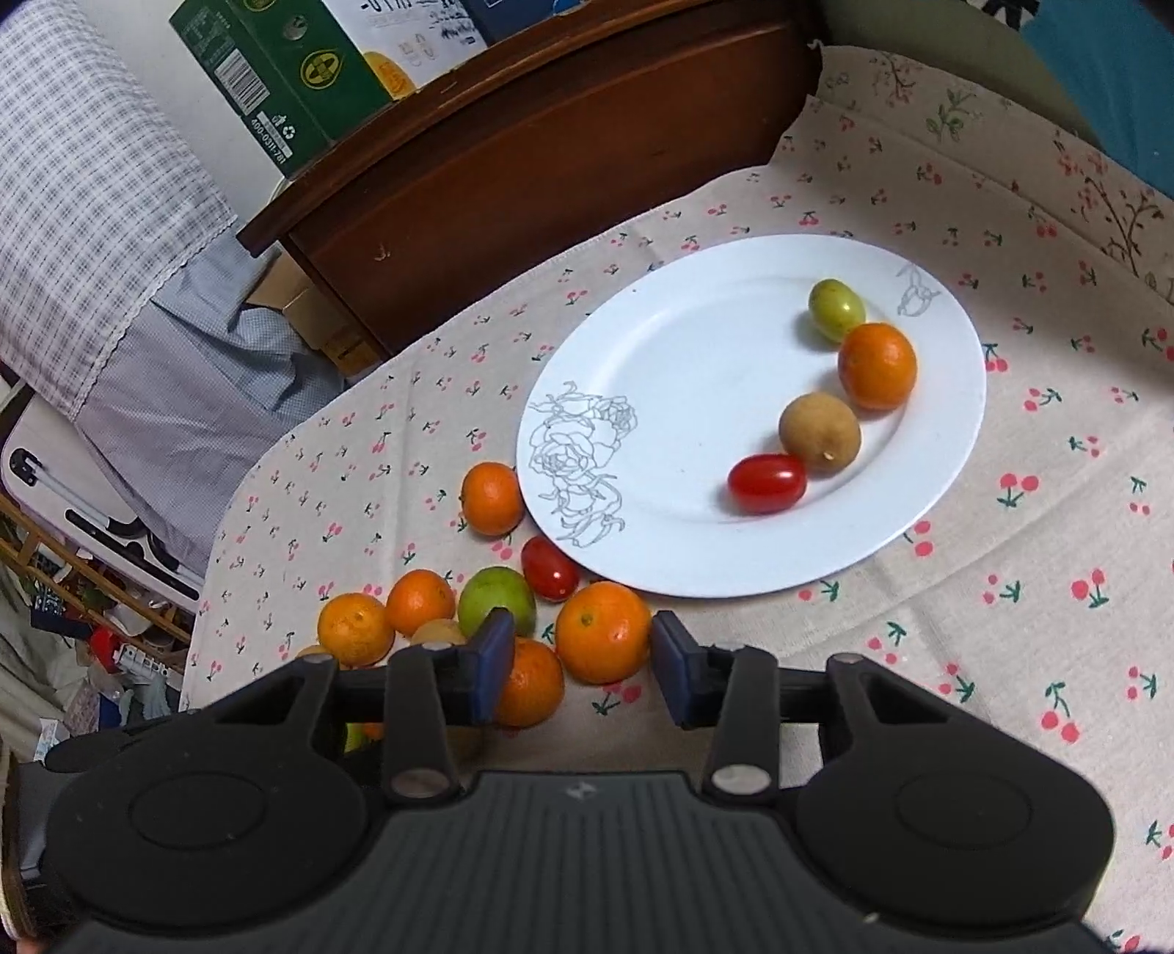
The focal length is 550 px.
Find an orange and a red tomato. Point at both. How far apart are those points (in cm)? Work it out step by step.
Orange: at (602, 632), depth ≈ 16.3 cm
Red tomato: at (767, 483), depth ≈ 16.9 cm
Difference in the image plane ≈ 7.0 cm
Depth difference = 16.9 − 16.3 = 0.6 cm
Distance = √(difference in the image plane² + depth difference²) = √(7.0² + 0.6²) = 7.0 cm
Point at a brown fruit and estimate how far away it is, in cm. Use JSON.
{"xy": [819, 431], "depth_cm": 16.2}
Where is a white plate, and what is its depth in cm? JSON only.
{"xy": [661, 353], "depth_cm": 25.6}
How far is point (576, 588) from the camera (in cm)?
19.8
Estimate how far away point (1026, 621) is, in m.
0.12
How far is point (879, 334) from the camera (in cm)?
16.3
